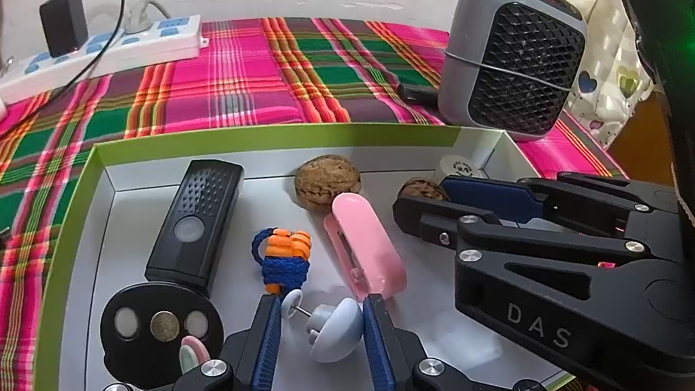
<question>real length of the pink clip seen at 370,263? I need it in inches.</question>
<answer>1.9 inches</answer>
